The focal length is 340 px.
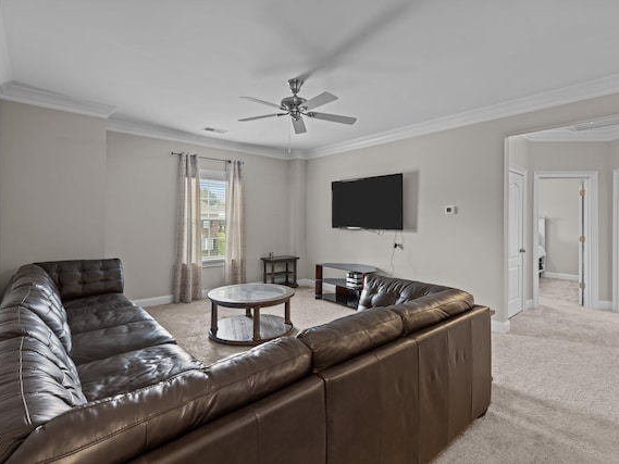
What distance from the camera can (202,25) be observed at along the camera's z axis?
235cm

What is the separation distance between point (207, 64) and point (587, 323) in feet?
17.5

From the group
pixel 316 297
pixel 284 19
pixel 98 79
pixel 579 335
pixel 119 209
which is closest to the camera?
pixel 284 19

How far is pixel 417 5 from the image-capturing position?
7.02 ft

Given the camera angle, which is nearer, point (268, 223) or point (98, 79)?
point (98, 79)

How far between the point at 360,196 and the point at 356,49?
304 centimetres

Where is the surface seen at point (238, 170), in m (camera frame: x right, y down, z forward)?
(-1.23, -1.08, 5.88)

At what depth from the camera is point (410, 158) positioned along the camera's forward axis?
16.2 feet

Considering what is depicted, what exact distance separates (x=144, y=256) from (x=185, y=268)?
2.02ft

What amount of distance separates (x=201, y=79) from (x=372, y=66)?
5.28ft

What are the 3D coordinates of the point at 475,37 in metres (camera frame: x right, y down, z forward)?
(1.22, -1.43, 2.50)

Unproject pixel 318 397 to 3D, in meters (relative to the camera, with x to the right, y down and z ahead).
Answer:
(0.03, 0.59, 1.21)

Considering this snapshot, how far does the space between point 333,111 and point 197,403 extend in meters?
3.84

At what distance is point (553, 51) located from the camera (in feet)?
8.83

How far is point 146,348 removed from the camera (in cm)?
228

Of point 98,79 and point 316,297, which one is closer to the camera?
point 98,79

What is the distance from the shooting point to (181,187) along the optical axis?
5201 mm

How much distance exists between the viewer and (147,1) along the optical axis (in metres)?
2.09

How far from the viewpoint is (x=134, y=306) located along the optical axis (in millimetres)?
3169

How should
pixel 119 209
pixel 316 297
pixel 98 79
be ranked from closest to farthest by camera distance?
pixel 98 79, pixel 119 209, pixel 316 297

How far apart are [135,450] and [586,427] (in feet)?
8.72

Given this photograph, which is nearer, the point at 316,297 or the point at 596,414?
the point at 596,414

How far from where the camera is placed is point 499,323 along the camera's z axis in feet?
13.1
